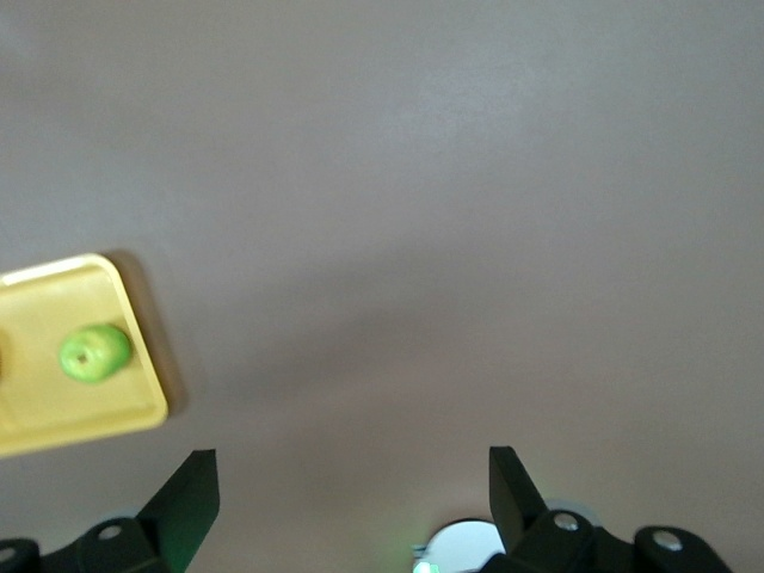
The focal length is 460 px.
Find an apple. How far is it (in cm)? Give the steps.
Position in the image: (97, 353)
Edges: (78, 329), (109, 376)
Size in pixels = sqrt((109 - 78)^2 + (376 - 329)^2) = 56 px
True size ≈ 7.5 cm
Depth = focal length * true size / size in pixels = 460 * 7.5 / 56 = 61.6 cm
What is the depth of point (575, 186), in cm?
58.4
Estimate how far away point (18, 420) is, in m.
0.72
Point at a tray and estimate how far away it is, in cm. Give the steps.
Position in the image: (48, 310)
Edges: (51, 262), (86, 440)
Size in pixels = sqrt((86 - 51)^2 + (440 - 262)^2) = 181 px
True size ≈ 27.0 cm
Depth = focal length * true size / size in pixels = 460 * 27.0 / 181 = 68.6 cm
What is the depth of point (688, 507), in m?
0.69
